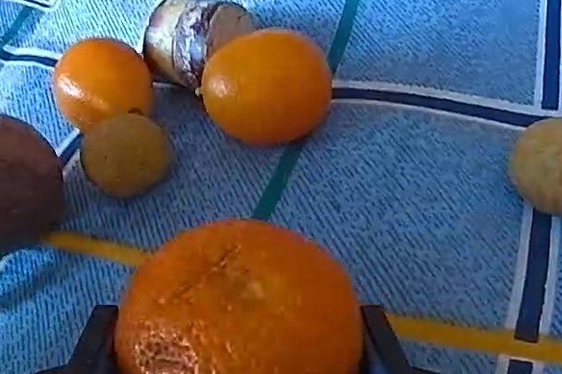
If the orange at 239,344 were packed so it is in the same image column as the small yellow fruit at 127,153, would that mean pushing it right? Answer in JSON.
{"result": "no"}
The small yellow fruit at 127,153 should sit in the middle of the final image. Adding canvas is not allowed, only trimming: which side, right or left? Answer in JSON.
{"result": "right"}
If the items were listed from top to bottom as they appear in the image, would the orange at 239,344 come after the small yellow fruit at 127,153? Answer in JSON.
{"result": "yes"}
